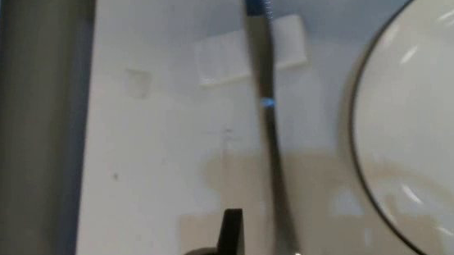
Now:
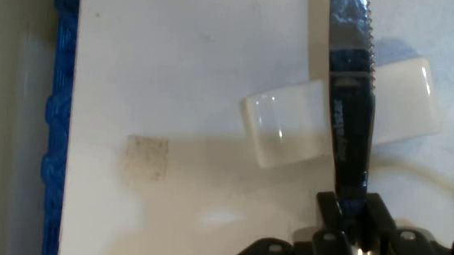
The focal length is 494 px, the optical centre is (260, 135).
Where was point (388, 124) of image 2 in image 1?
[276, 55]
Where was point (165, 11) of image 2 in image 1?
out of view
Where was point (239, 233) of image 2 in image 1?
[194, 129]
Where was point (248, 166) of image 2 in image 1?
[199, 87]
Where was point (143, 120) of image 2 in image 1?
[136, 59]
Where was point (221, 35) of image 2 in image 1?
[182, 4]
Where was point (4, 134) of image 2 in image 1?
[62, 97]
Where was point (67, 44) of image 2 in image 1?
hidden
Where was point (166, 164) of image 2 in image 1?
[150, 87]
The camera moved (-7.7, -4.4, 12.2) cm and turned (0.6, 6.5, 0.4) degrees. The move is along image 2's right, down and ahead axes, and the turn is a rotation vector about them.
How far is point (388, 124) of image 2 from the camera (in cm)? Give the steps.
Same point in image 1: (276, 55)
Lens distortion: small
Without the rotation = (276, 55) rotated by (-0.6, -6.5, -0.4) degrees = (219, 60)
Parallax in x = 219 − 388 = -169 px
Pixels from centre = 219 − 260 = -41 px
Depth = (focal length × move right − pixels from centre × move ahead) / parallax = (494 × (-7.7) − (-41) × 12.2) / (-169) = (-3803.8 − (-500.2)) / (-169) = -3303.6 / (-169) = 19.5 cm
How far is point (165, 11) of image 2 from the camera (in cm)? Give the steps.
Same point in image 1: out of view, so can't triangulate
Estimated depth ≈ 22.0 cm
